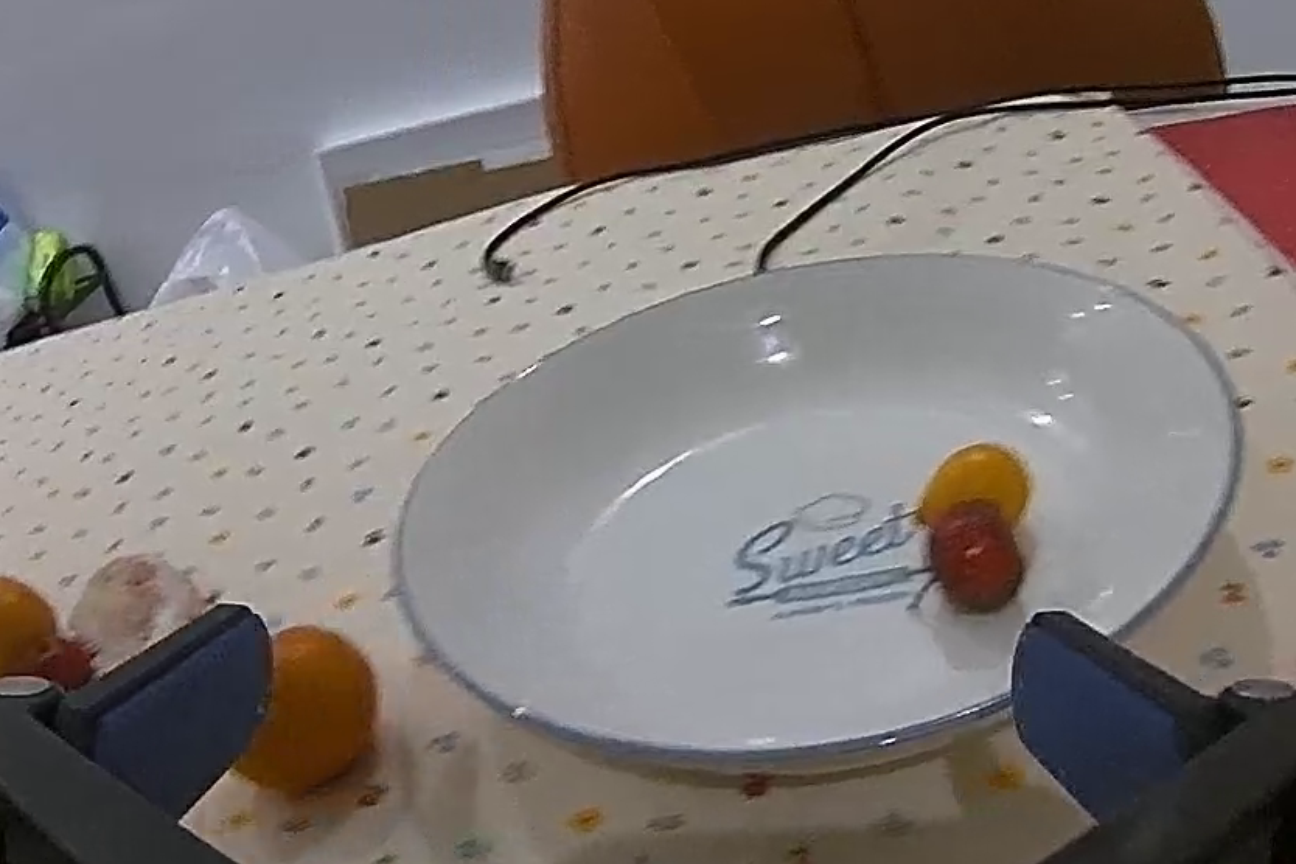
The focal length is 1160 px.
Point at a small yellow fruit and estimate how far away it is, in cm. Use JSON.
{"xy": [987, 474], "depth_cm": 26.7}
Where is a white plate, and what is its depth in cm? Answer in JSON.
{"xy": [659, 550], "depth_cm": 30.6}
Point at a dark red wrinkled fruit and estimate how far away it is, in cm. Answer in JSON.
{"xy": [978, 564], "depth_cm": 24.3}
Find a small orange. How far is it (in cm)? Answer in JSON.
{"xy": [322, 706], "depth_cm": 24.9}
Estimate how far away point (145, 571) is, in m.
0.331
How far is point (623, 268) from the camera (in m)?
0.507
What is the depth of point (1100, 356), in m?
0.295
